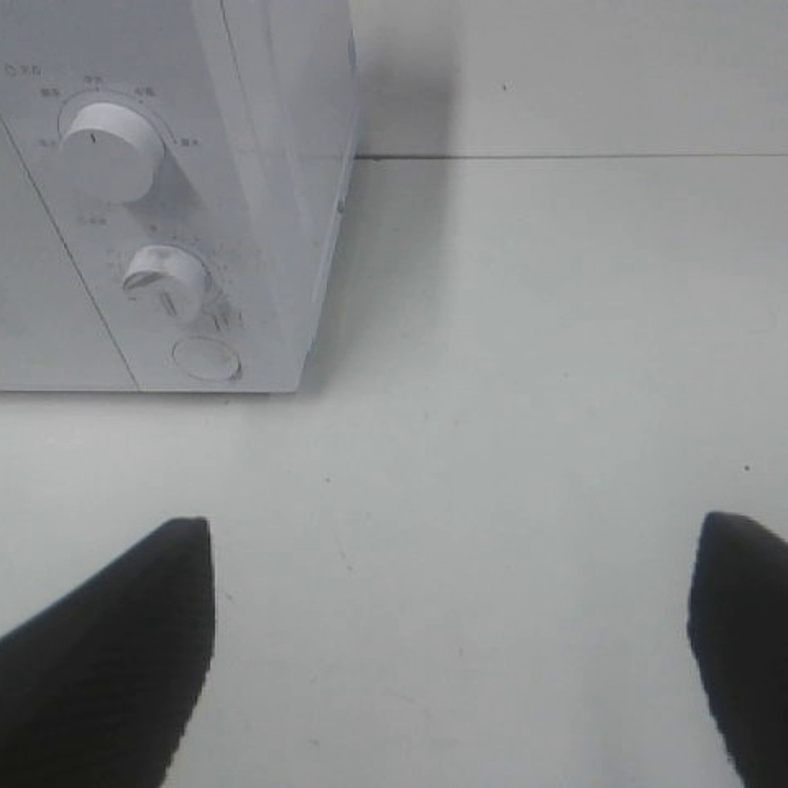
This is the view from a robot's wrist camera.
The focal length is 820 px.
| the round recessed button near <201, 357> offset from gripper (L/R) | 12.9 centimeters to the left |
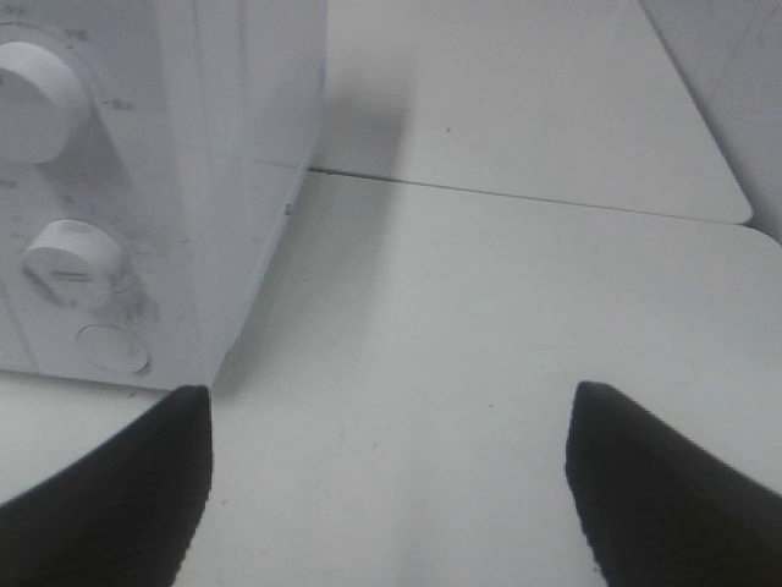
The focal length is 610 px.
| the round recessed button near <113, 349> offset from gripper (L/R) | 13.5 centimeters to the left |
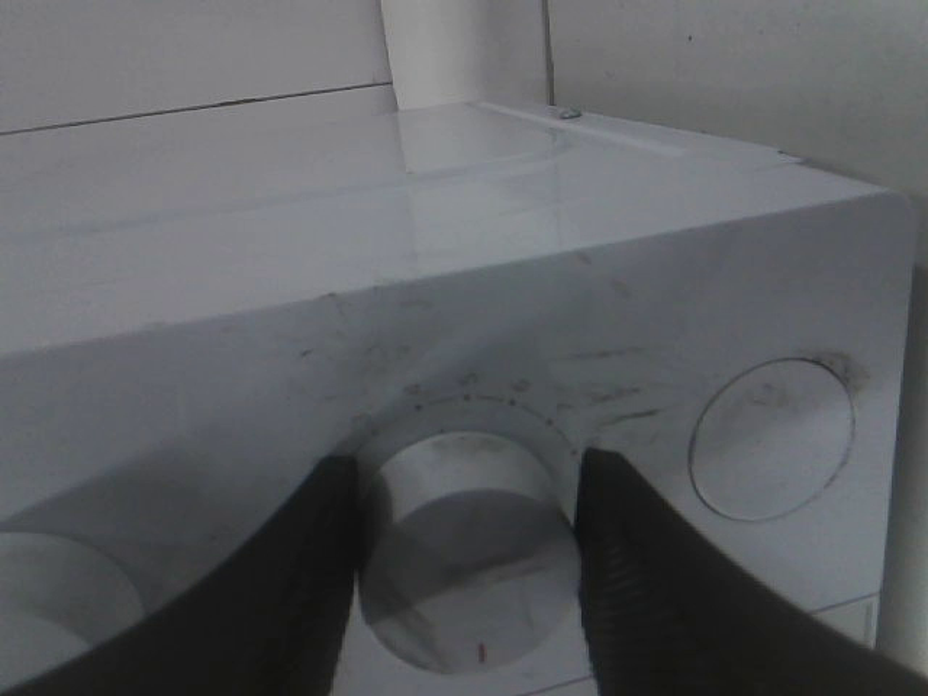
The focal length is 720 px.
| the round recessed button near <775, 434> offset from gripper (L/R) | 6.0 centimeters to the right |
